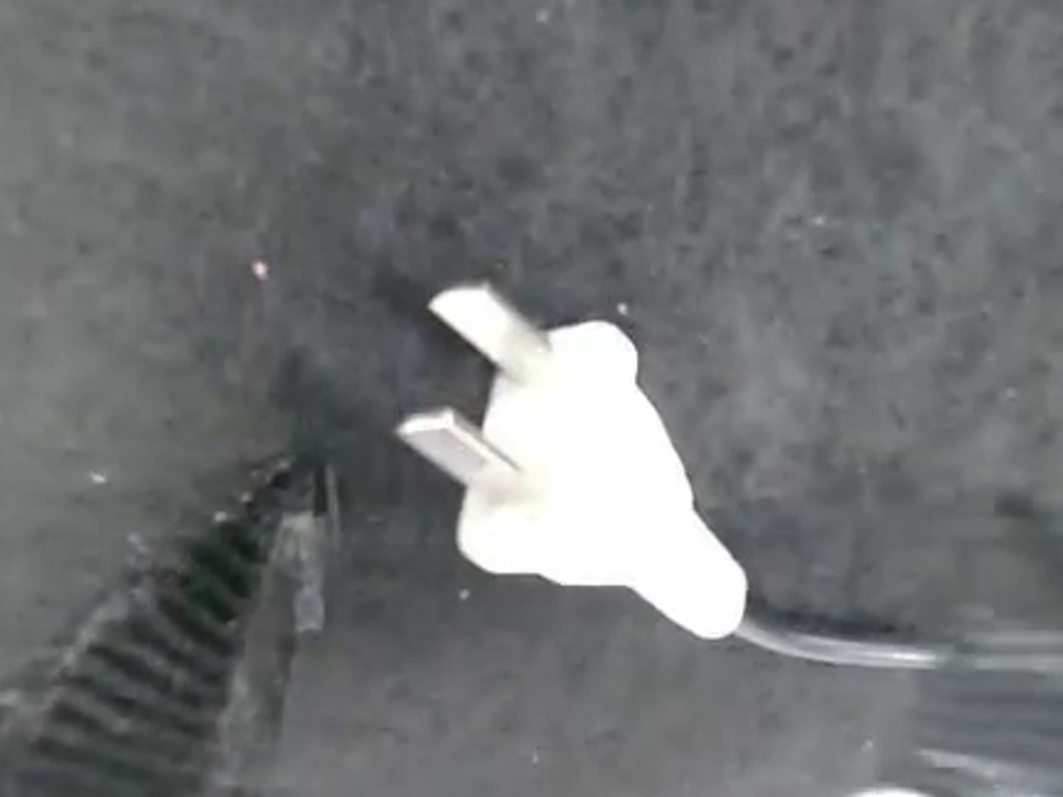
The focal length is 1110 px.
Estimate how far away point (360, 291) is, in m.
0.106
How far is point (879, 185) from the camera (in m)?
0.111
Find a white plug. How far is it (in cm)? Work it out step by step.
Pixel: (572, 475)
Edge pixels: (550, 579), (624, 337)
Size in pixels = √((624 − 550)² + (579 − 337)²) = 253 px
True size ≈ 2.5 cm
Distance from the camera = focal length × true size ÷ size in pixels = 1110 × 2.5 ÷ 253 = 11.0 cm
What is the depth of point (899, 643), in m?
0.153
